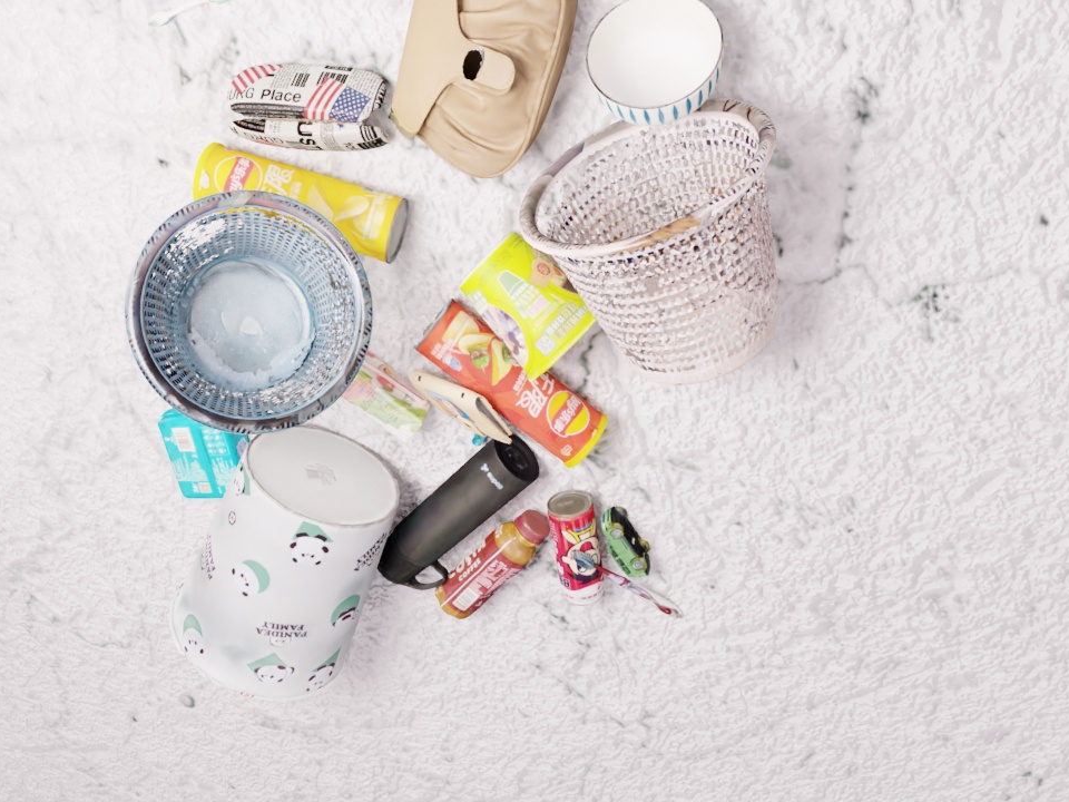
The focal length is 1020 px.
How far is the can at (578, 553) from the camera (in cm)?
119.3
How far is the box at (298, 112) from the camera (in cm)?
100.6
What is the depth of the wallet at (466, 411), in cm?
111.1
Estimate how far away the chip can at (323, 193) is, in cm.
104.9
